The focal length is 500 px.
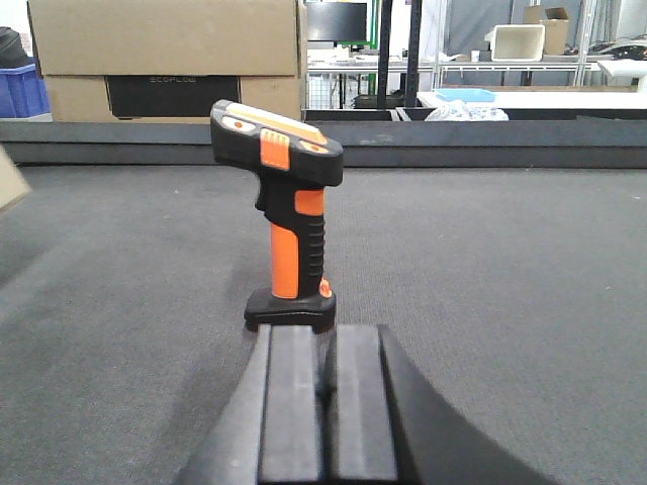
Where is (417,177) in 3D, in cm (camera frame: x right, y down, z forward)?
(16.4, -8.6, 87.5)

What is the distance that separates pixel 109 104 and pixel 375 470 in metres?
1.017

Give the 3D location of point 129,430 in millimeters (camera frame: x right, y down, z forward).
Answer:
(-121, 129, 313)

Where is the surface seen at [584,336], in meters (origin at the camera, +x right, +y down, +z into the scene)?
(0.213, 0.091, 0.410)

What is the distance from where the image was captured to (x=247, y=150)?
354mm

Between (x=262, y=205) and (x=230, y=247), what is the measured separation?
21.0 cm

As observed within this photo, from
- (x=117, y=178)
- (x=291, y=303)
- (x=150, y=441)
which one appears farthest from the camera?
(x=117, y=178)

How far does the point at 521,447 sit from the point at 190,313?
11.14 inches

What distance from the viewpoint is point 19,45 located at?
5.944 ft

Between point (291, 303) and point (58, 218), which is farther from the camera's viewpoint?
point (58, 218)

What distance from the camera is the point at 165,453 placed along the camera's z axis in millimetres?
297

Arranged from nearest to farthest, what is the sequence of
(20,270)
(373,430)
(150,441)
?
(373,430) → (150,441) → (20,270)

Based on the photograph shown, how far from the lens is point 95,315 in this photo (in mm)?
444

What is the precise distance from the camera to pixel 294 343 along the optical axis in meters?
0.101

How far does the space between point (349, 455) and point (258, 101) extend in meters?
0.937

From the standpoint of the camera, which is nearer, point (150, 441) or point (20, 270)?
point (150, 441)

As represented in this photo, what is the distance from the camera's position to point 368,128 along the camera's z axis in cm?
93.5

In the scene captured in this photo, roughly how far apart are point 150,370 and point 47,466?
94 millimetres

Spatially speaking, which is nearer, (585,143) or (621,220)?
(621,220)

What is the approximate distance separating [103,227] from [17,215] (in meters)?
0.149

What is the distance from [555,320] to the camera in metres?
0.433

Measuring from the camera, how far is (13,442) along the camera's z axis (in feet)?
0.999

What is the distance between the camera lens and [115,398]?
13.43 inches
